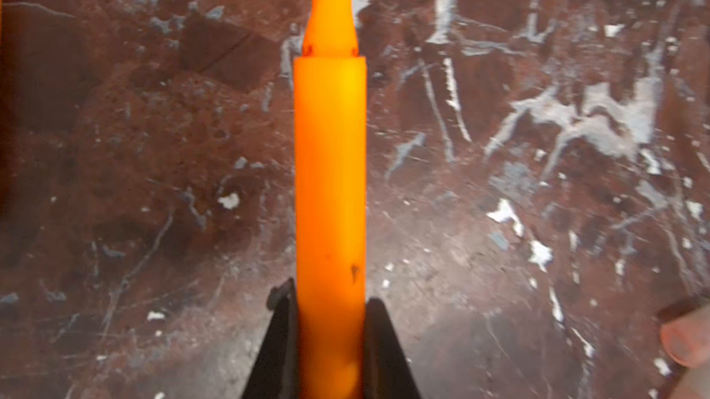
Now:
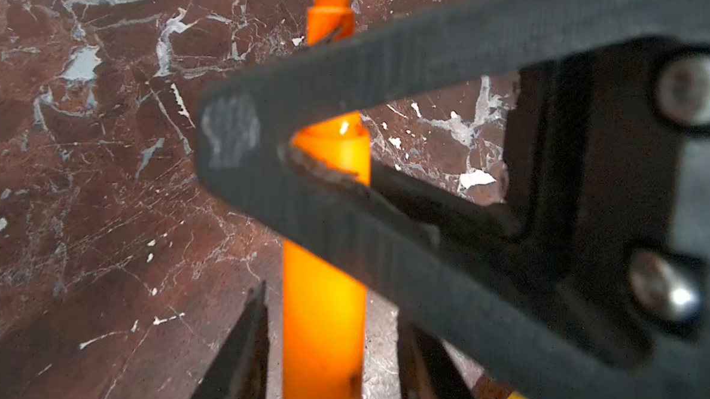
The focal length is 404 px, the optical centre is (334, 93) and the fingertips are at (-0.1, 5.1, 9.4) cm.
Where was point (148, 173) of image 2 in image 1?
[399, 176]
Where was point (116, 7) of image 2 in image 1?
out of view
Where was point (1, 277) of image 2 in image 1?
[227, 266]
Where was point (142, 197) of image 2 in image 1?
[388, 207]
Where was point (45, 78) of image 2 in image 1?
[298, 13]
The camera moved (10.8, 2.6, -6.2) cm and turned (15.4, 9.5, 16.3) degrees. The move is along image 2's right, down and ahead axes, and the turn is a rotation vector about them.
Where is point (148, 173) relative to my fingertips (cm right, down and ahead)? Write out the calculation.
Match in image 1: (399, 176)
Lens distortion: small
Without the rotation = (399, 176) rotated by (-15.4, -9.5, -16.3) degrees = (373, 280)
Disparity in x = 373 − 148 = 225 px
Pixels from centre = 373 − 334 = 39 px
Depth = (focal length × move right − pixels from centre × move ahead) ÷ disparity = (404 × 10.8 − 39 × (-6.2)) ÷ 225 = (4363.2 − (-241.8)) ÷ 225 = 4605 ÷ 225 = 20.5 cm
Right of the camera ≈ -9.4 cm
Down from the camera ≈ 3.8 cm
From the fingertips = (right, down, depth) − fingertips = (-9.4, 3.8, 20.5) − (-0.1, 5.1, 9.4) = (-9.3, -1.3, 11.1) cm
Between the fingers? no
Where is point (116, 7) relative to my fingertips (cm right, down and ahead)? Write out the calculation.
Match in image 1: out of view, so can't triangulate
Estimated depth ≈ 22.7 cm
Right of the camera ≈ -12.3 cm
Down from the camera ≈ -4.5 cm
From the fingertips = (right, down, depth) − fingertips = (-12.3, -4.5, 22.7) − (-0.1, 5.1, 9.4) = (-12.2, -9.6, 13.3) cm
Between the fingers? no
